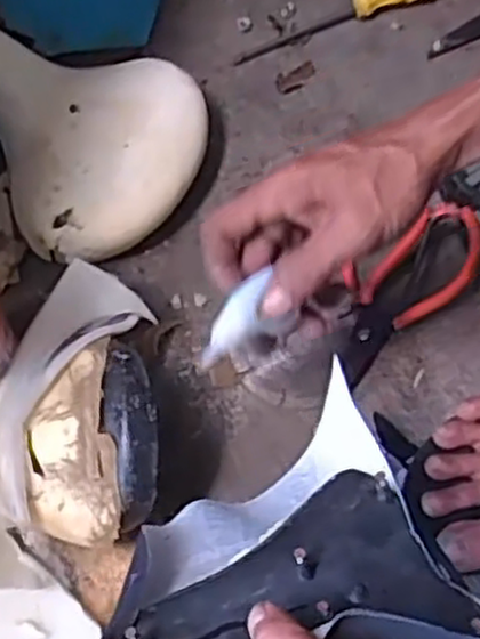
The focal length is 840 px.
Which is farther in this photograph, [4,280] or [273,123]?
[273,123]

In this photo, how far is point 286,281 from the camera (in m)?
0.452

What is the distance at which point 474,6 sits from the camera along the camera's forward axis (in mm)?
773

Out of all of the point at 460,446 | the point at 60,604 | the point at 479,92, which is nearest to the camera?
the point at 479,92

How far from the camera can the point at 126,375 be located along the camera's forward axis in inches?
20.73

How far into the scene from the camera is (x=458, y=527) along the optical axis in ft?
1.912

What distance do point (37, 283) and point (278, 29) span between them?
0.992ft

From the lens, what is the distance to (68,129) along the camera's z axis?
623 millimetres

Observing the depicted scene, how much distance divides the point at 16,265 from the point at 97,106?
133 millimetres

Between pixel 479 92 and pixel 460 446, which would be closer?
pixel 479 92

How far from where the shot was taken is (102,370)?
533 millimetres

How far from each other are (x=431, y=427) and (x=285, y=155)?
24.7 cm

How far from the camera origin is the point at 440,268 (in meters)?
0.678

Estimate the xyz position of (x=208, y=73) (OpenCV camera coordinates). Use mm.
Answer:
(-28, -204, 724)

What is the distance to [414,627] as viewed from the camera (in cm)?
35.3

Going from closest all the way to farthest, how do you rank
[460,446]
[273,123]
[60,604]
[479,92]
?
1. [479,92]
2. [60,604]
3. [460,446]
4. [273,123]

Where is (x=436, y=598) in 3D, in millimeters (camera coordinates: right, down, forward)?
(98, 141, 419)

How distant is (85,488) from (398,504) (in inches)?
7.54

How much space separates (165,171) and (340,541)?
32.0 centimetres

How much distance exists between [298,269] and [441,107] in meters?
0.113

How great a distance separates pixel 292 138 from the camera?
0.710 metres

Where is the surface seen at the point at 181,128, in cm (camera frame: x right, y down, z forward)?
(-4.6, -14.4, 65.3)
